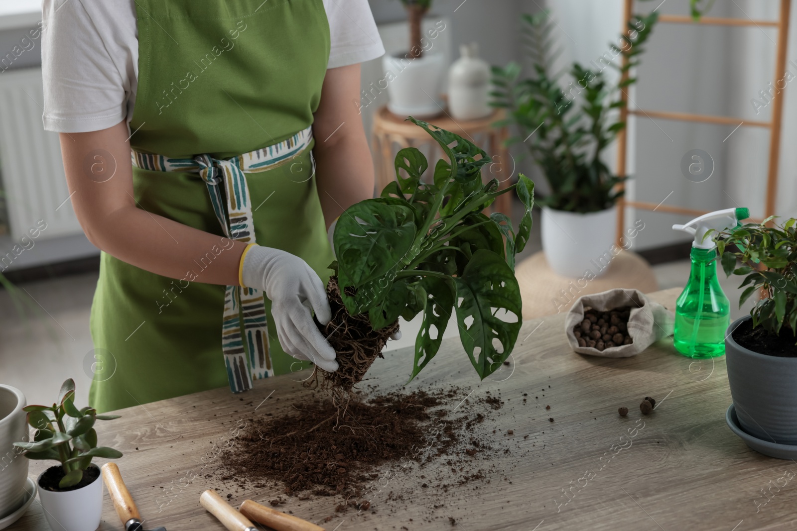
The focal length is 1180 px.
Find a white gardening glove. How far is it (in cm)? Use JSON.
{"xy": [292, 302], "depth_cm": 151.8}
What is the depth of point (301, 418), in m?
1.55
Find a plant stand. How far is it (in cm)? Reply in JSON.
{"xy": [569, 289], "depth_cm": 287.9}
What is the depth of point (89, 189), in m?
1.57
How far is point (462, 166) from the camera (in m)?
1.46
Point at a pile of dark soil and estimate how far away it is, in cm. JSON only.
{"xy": [342, 443], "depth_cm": 149.8}
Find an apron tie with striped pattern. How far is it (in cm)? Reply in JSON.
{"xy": [238, 228], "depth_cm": 172.2}
